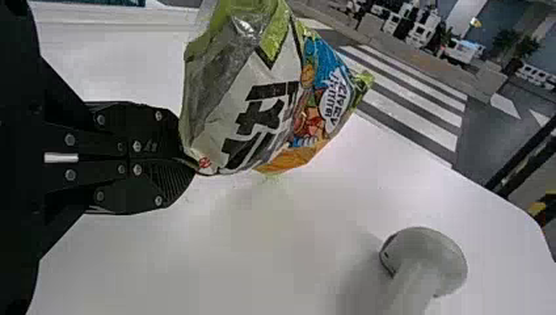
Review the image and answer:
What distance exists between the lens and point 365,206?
0.376m

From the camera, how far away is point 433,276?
0.237 m

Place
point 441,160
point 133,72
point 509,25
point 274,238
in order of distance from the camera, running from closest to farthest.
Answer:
point 274,238
point 133,72
point 441,160
point 509,25

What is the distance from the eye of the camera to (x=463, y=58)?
745.5 cm

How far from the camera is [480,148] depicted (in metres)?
3.140

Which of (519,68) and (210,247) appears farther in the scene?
(519,68)

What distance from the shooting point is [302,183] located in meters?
0.372

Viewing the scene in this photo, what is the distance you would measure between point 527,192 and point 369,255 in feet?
7.632

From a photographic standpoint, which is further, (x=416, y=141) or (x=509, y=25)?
(x=509, y=25)

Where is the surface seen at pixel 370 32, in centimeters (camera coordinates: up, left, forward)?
(270.8, -191.8, 618.5)

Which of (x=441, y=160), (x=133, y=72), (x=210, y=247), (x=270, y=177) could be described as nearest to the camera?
(x=210, y=247)

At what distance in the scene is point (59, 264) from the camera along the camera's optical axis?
203mm

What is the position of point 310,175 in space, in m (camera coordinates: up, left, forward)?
(-0.026, -0.038, 0.392)

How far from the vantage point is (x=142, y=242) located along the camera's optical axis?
0.236 m

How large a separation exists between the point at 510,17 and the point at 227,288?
14.569 metres

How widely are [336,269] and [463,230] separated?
24.7 cm

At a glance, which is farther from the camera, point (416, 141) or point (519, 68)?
point (519, 68)

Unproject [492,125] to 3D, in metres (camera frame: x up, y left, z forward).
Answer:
(0.454, -3.082, 4.147)

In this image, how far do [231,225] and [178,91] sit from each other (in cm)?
27.5

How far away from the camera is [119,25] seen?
56.7cm

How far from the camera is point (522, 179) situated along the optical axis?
1814mm

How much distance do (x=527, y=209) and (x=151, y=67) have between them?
7.875 ft

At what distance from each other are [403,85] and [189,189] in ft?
14.768
